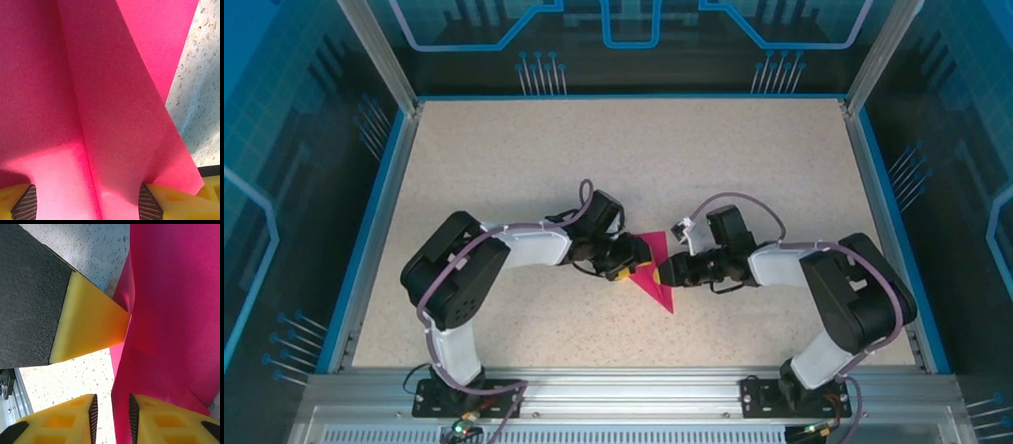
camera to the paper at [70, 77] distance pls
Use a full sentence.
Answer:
Measured from the camera, the paper at [70, 77] is 8.2 cm away.
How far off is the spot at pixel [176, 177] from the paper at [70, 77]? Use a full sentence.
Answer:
The segment joining the paper at [70, 77] and the spot at pixel [176, 177] has a length of 5.5 cm.
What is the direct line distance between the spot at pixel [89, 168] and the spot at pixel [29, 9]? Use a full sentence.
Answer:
As the crow flies, the spot at pixel [89, 168] to the spot at pixel [29, 9] is 7.0 cm.
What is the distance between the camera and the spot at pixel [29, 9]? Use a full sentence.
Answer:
Seen from the camera, the spot at pixel [29, 9] lies at a depth of 6.3 cm.
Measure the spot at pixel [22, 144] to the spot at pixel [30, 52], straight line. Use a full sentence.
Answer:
The vector from the spot at pixel [22, 144] to the spot at pixel [30, 52] has a length of 2.9 cm.
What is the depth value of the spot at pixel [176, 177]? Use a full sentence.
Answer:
The distance between the lens and the spot at pixel [176, 177] is 9.8 cm.
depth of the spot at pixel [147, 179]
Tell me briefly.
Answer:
The spot at pixel [147, 179] sits 9.6 cm from the camera.
